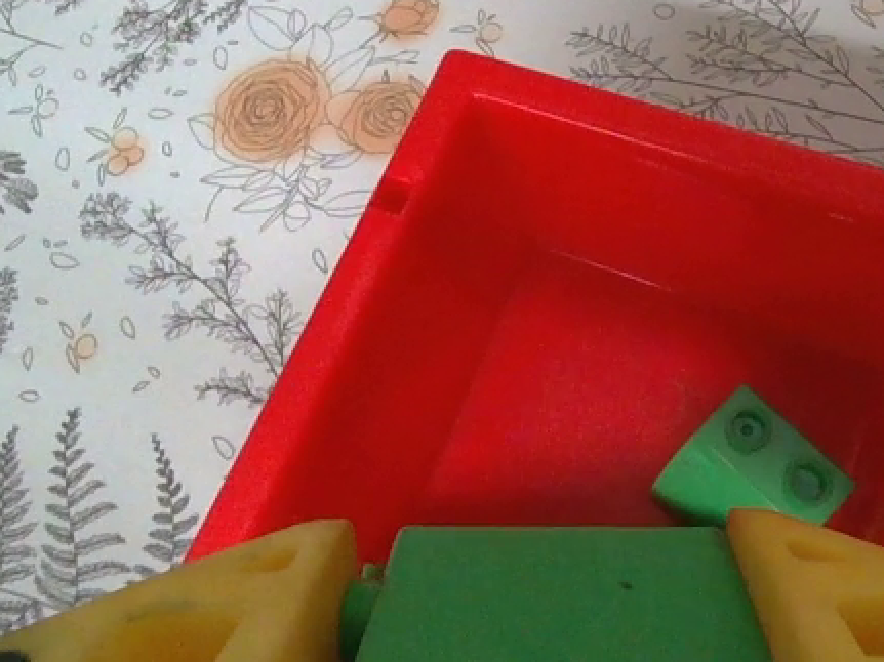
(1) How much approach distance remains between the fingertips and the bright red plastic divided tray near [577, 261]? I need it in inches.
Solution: 5 in
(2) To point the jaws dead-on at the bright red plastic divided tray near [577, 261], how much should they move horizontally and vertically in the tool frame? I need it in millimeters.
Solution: right 14 mm, down 25 mm
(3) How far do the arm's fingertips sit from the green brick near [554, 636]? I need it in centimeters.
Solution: 2 cm
